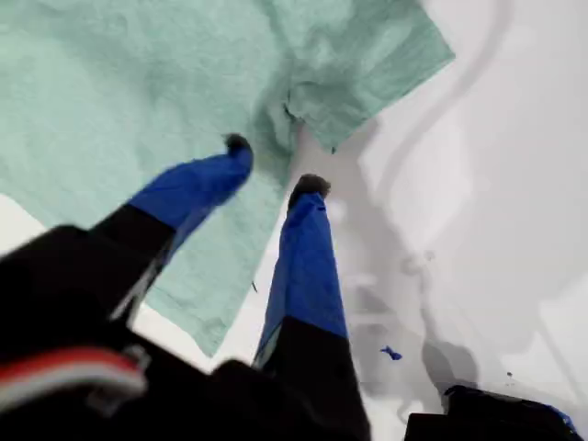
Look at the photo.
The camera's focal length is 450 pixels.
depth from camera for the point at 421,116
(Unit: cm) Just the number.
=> 25.2
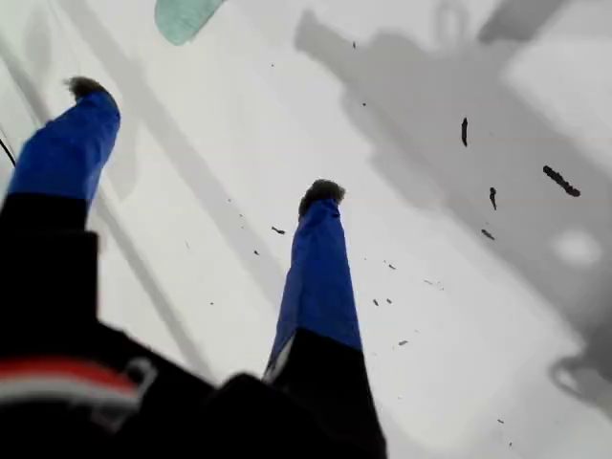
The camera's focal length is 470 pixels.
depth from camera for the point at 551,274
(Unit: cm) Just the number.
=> 19.2
